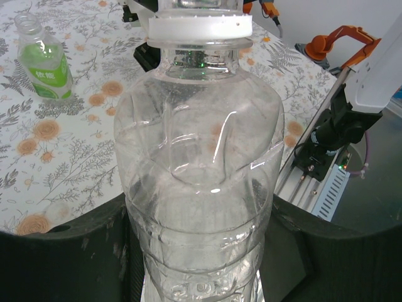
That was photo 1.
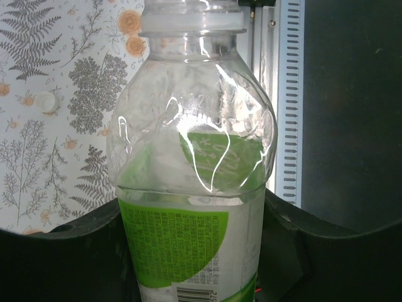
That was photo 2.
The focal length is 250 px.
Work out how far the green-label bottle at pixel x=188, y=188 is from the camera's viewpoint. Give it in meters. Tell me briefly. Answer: Roughly 0.068 m from the viewpoint.
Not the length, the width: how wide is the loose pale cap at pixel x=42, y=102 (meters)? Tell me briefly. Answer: I'd estimate 0.037 m.
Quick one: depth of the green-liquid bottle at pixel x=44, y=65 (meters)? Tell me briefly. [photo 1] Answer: I'd estimate 0.376 m.
